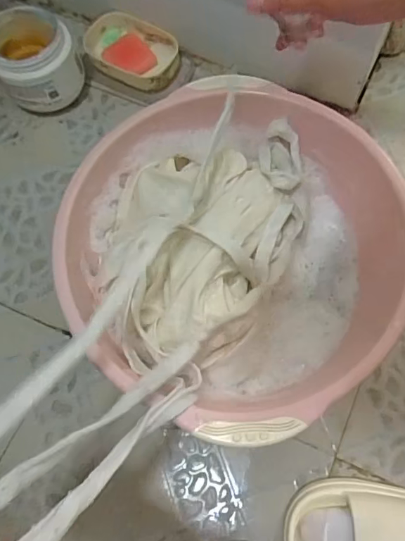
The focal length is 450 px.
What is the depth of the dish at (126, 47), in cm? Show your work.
Edges: (86, 29), (176, 74)
True span ≈ 13.4 cm
Apparent span = √((176 - 86)² + (74 - 29)²) = 101 px
Depth = focal length × true span / apparent span = 450 × 13.4 / 101 = 59.7 cm
